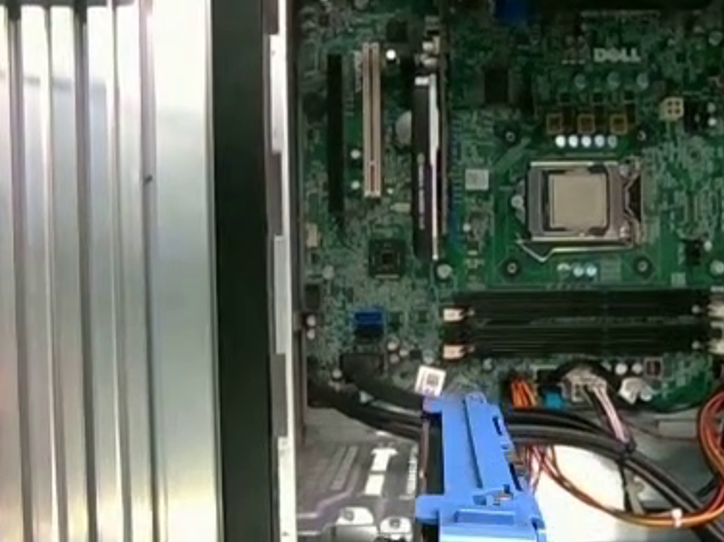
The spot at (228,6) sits 28.6 cm from the camera.
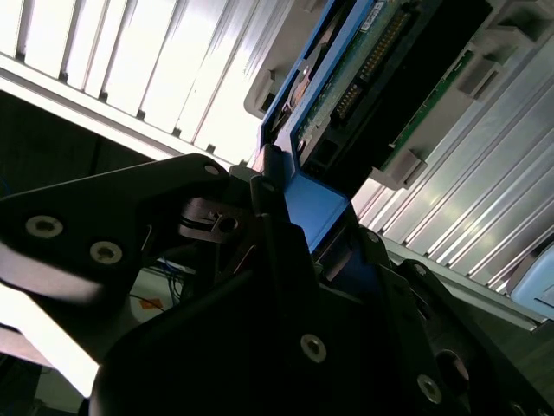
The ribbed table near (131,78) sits 34.0 cm from the camera.
